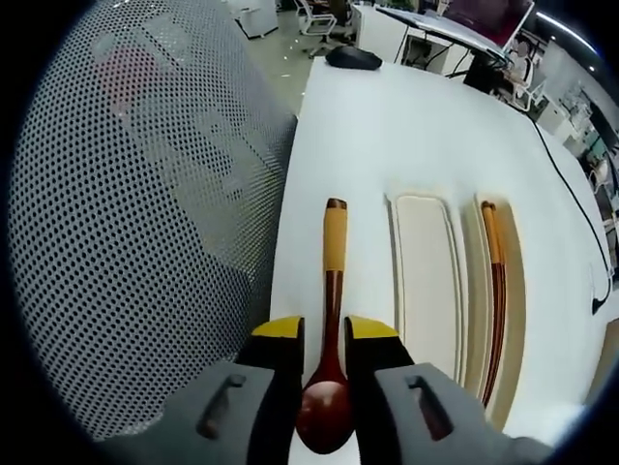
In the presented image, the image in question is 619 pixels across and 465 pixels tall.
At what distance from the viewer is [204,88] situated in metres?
0.10

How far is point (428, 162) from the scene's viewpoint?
0.18 meters

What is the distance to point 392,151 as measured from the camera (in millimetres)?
185

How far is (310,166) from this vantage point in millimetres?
178

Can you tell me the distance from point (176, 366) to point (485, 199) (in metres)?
0.27

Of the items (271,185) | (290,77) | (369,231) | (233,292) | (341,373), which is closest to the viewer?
(341,373)

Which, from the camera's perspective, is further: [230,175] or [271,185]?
[271,185]

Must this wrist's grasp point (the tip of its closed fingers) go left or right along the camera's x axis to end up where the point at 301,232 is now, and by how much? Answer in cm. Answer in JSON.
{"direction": "left", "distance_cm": 2.5}

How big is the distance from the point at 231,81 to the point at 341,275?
0.548ft

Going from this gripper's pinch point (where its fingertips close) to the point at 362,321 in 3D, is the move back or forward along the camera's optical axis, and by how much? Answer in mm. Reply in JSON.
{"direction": "back", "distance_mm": 29}

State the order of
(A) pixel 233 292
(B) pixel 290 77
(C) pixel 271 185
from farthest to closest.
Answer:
(B) pixel 290 77, (C) pixel 271 185, (A) pixel 233 292

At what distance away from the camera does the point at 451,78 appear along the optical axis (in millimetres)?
301

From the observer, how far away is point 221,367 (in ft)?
0.18

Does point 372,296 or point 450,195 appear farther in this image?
point 450,195

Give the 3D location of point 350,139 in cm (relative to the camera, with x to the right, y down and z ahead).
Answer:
(3.1, -8.9, 19.3)

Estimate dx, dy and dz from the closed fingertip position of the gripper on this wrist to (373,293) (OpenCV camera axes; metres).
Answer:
(0.025, -0.010, 0.003)

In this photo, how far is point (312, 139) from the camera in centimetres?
19.3

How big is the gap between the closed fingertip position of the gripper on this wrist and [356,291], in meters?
0.02

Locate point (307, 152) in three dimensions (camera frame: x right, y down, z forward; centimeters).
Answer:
(-1.2, -7.0, 18.5)

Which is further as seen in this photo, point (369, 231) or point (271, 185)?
point (271, 185)

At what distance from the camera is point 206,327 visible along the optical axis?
101 millimetres

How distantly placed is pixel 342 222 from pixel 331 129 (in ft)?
0.37

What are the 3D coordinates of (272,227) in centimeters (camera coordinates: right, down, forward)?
(-4.1, 0.0, 17.4)

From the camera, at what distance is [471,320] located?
11.6cm

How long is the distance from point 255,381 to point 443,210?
0.590 ft

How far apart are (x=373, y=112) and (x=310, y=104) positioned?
78 mm

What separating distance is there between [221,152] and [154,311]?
10.6cm
